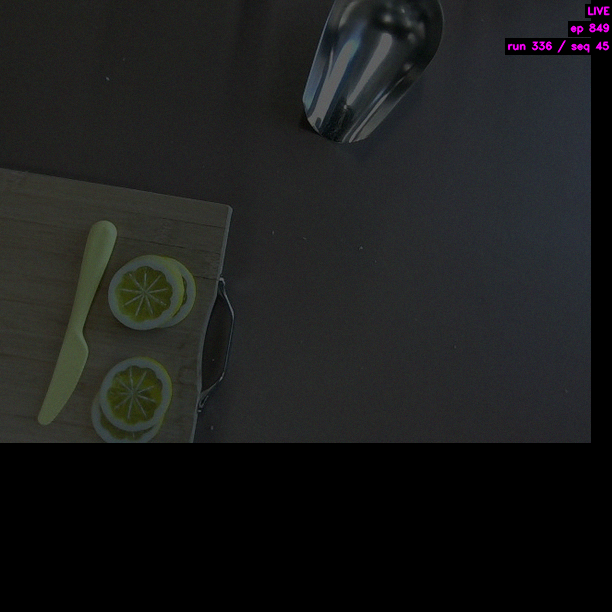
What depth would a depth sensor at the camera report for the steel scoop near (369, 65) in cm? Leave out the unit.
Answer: 37.2
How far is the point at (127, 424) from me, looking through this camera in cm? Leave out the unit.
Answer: 34.0
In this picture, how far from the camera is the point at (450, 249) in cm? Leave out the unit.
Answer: 38.8
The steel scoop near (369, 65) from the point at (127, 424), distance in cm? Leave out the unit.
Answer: 36.0
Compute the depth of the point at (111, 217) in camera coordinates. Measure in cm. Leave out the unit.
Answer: 36.3
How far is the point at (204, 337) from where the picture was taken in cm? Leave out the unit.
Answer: 36.9
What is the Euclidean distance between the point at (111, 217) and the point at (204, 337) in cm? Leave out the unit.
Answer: 13.0
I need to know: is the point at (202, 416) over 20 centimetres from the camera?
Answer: Yep.
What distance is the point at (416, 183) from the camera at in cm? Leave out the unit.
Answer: 39.1
